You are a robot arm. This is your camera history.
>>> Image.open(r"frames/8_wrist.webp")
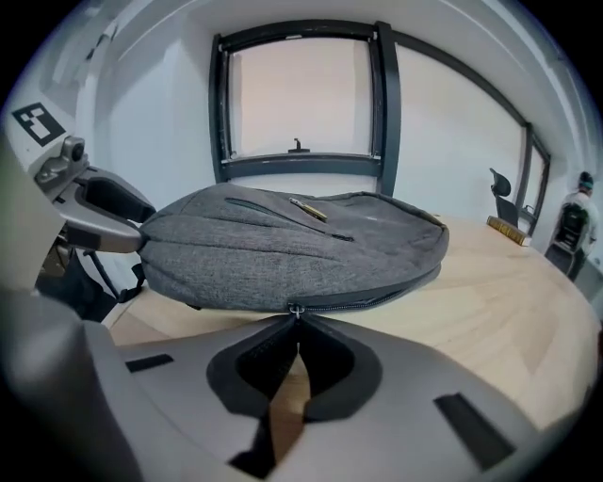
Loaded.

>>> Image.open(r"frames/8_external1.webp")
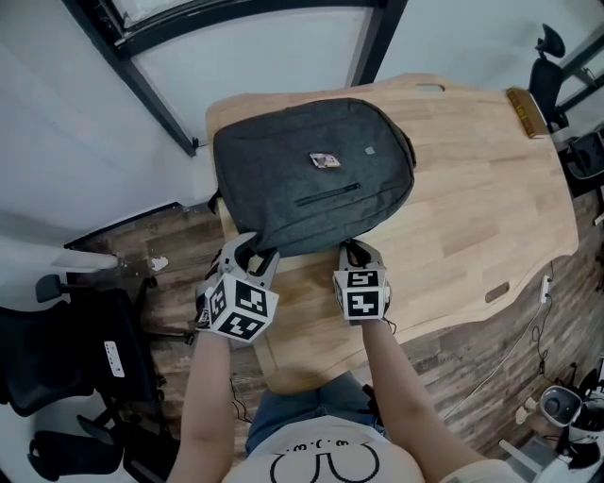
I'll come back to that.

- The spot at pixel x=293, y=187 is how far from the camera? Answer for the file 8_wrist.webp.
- About 29.7 inches
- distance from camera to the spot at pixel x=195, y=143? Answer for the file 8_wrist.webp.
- About 20.1 inches
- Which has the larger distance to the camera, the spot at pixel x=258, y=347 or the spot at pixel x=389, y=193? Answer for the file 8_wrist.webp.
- The spot at pixel x=389, y=193
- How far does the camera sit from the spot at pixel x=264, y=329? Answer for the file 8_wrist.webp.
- About 3.0 inches
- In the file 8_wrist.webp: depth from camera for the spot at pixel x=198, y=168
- About 23.0 inches
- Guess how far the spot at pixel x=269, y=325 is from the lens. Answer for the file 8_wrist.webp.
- About 3.2 inches
